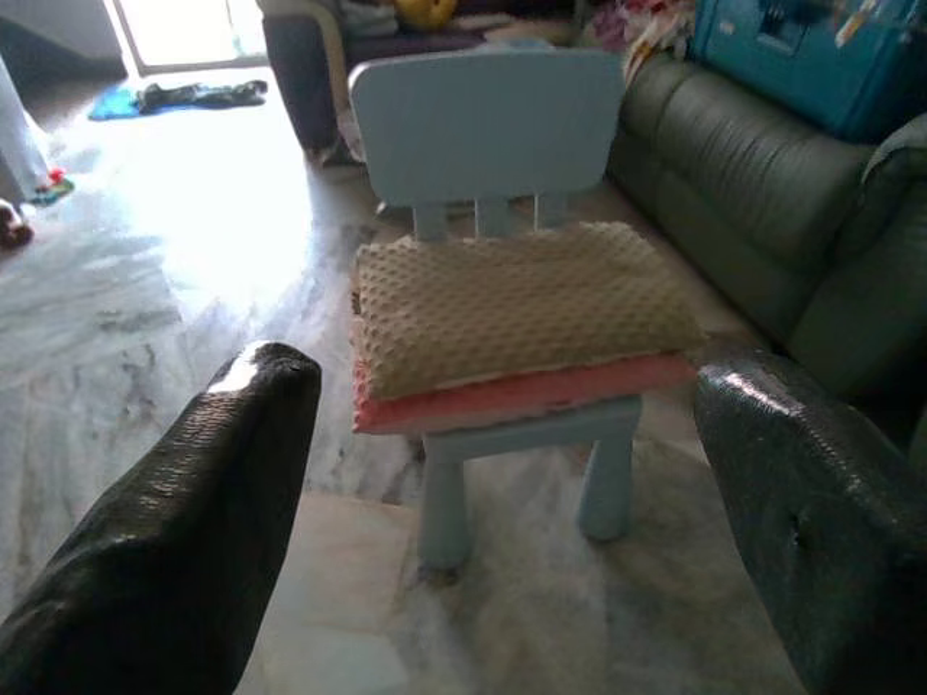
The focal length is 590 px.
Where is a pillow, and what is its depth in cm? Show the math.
Position in the image: (458, 312)
Opposite edges: (362, 324), (668, 273)
Apparent size = √((668 - 362)² + (324 - 273)²) = 310 px
Physical size ≈ 41.3 cm
Depth = focal length · physical size / apparent size = 590 · 41.3 / 310 = 78.6 cm
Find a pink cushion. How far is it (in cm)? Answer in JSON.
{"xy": [536, 394], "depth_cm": 71.4}
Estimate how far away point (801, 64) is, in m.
1.111
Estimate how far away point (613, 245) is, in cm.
85.6
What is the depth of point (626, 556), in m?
0.943
